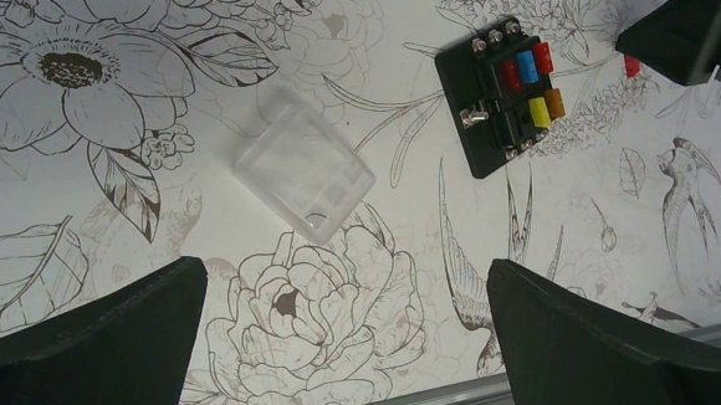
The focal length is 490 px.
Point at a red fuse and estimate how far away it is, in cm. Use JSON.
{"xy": [542, 52], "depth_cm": 29.8}
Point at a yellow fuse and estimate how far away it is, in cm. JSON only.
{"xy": [540, 113], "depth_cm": 30.4}
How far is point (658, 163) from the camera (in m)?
0.42
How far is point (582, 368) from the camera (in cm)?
9.0
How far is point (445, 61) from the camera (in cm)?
29.3
